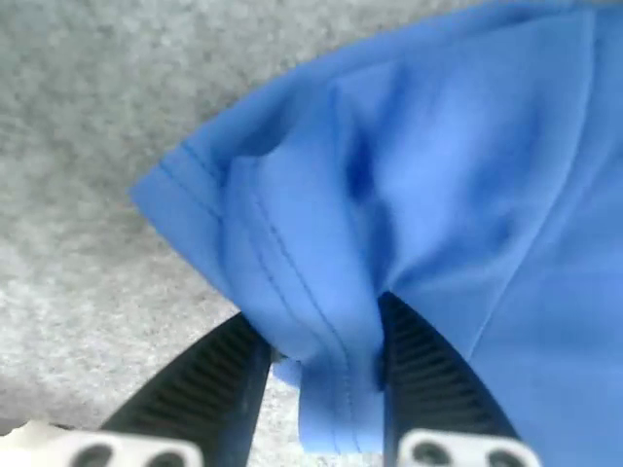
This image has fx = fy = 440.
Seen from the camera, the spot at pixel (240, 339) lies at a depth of 4 in.
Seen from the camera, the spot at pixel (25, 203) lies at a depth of 5 in.
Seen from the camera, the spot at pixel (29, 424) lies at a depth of 8 in.
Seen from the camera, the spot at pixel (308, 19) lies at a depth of 4 in.
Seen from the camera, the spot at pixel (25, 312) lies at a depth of 6 in.
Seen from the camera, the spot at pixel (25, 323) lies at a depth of 6 in.
